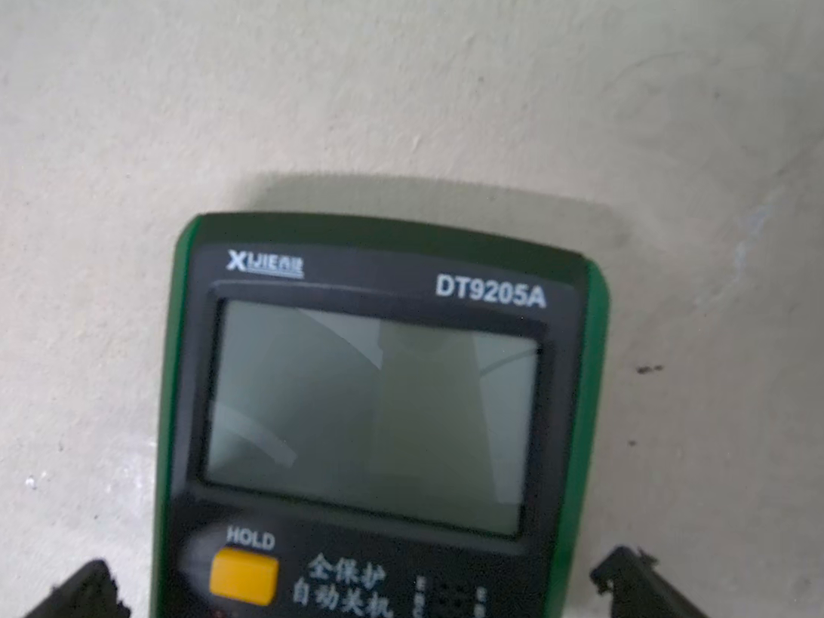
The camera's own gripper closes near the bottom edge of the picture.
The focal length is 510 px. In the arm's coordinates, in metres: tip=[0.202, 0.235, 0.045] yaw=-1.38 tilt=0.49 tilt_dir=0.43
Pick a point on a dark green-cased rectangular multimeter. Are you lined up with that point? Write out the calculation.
Dark green-cased rectangular multimeter: pixel (375, 419)
Where the gripper would land: (366, 588)
Gap right in the picture ≈ 0.001 m
Gap up in the picture ≈ 0.029 m
Picture right, in the arm's axes = (cos(yaw), sin(yaw)) = (cos(-1.38), sin(-1.38)) = (0.190, -0.982)
Picture up, in the arm's axes = (-sin(yaw), cos(yaw)) = (0.982, 0.190)
Move = gap right × picture right + gap up × picture up = 0.001 × (0.190, -0.982) + 0.029 × (0.982, 0.190) = (0.029, 0.005) m
Goal = tip + move = (0.202, 0.235) + (0.029, 0.005) = (0.231, 0.240) m
Distance to move = √(0.029² + 0.005²) = 0.029 m
Lined up (within 0.02 m)? 0.029 ≥ 0.02, so no
